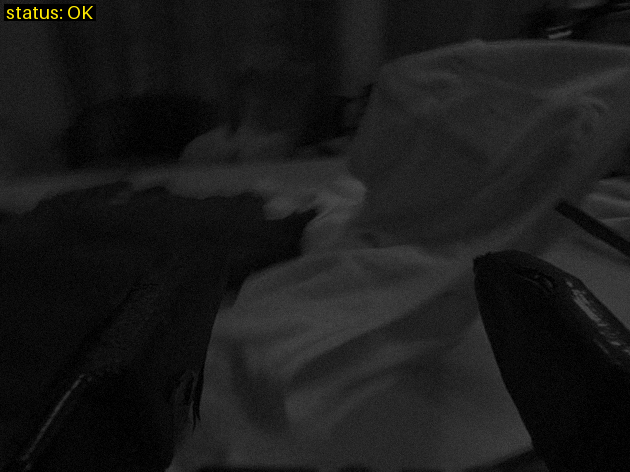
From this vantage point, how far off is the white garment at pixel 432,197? 25.3 cm.
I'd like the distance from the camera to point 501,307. 8.7 cm.
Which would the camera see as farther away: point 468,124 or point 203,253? Point 468,124.
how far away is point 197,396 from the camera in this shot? 8.5 cm.
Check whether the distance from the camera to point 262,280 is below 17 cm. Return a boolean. False
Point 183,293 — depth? 7.2 cm.
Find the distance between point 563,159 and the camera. 19.5 cm.
